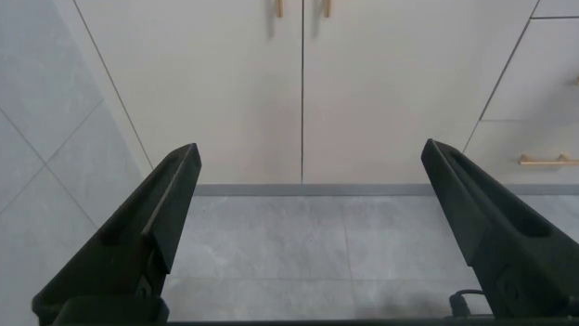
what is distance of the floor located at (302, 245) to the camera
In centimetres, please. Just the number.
83.5

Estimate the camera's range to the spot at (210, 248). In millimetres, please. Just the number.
830

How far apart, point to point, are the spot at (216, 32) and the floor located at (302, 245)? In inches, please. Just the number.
22.4

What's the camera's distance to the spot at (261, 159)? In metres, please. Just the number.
0.780

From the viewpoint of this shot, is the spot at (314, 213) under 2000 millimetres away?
yes

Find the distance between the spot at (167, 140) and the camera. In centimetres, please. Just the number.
73.0

